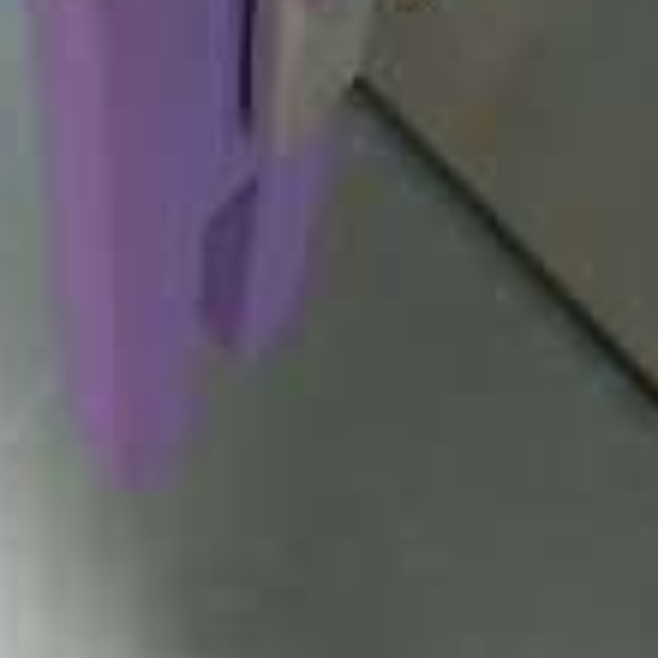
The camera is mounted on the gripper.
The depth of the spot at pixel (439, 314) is 31.9 cm.
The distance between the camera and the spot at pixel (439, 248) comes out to 32.9 cm.
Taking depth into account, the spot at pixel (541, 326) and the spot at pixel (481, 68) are 6.8 cm apart.
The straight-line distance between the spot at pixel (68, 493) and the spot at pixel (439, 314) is 12.8 cm.
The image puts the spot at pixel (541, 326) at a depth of 32.4 cm.
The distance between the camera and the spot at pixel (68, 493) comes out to 27.5 cm.
